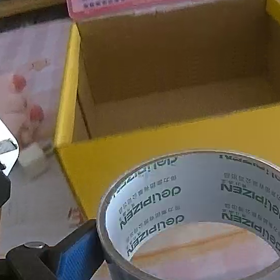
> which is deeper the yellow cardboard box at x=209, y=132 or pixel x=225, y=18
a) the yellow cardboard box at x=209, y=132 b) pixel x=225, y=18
b)
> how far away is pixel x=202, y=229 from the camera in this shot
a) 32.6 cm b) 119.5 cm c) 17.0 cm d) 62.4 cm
a)
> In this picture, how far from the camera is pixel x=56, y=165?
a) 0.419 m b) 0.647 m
a)
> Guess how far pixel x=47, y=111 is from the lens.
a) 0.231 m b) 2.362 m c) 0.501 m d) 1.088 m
c)
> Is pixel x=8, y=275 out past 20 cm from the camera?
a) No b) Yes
a)
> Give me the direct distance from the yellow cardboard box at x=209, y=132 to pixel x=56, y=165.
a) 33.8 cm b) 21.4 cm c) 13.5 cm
b)
